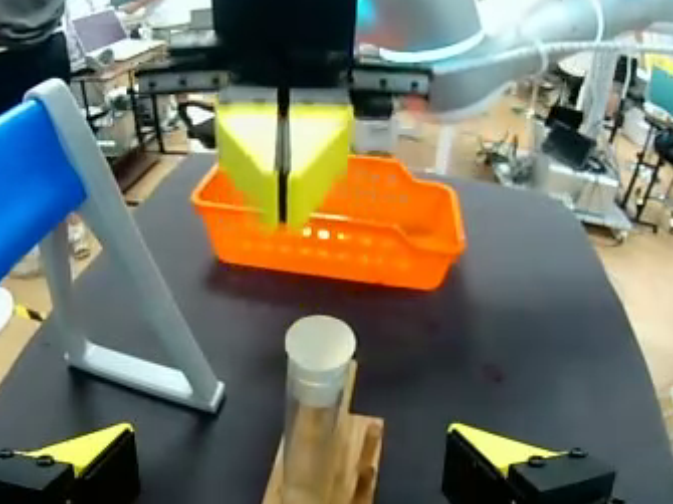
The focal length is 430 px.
Could you work out the distance between the surface at column 609, row 147 and the surface at column 426, row 462? [m]
2.751
I want the one farther from the camera, the surface at column 609, row 147 or the surface at column 539, row 278.
surface at column 609, row 147
For this image, determine the depth of the surface at column 501, row 316. [m]
0.453
Does the surface at column 131, row 370 lie beyond 0.2 m of the camera? (Y/N)
Y.
Range to the surface at column 234, row 215? [m]
0.437
